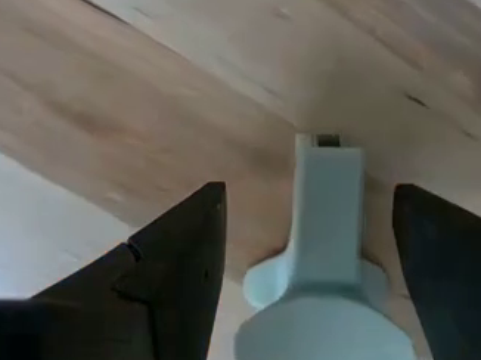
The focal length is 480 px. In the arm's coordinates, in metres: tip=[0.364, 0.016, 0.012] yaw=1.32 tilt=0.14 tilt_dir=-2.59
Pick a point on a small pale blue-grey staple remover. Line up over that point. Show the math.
Small pale blue-grey staple remover: at (312, 258)
Spot straight below the gripper: (317, 214)
Gap right in the image ≈ -0.001 m
Gap up in the image ≈ -0.004 m
Image right, in the arm's axes = (cos(yaw), sin(yaw)) = (cos(1.32), sin(1.32)) = (0.248, 0.969)
Image up, in the arm's axes = (-sin(yaw), cos(yaw)) = (-0.969, 0.248)
Move = gap right × image right + gap up × image up = -0.001 × (0.248, 0.969) + (-0.004) × (-0.969, 0.248) = (0.004, -0.002) m
Target = tip + move = (0.364, 0.016) + (0.004, -0.002) = (0.368, 0.014) m
Length of the move = √(0.004² + (-0.002)²) = 0.004 m
Lined up to begin with (within 0.02 m)? 0.004 < 0.02, so yes
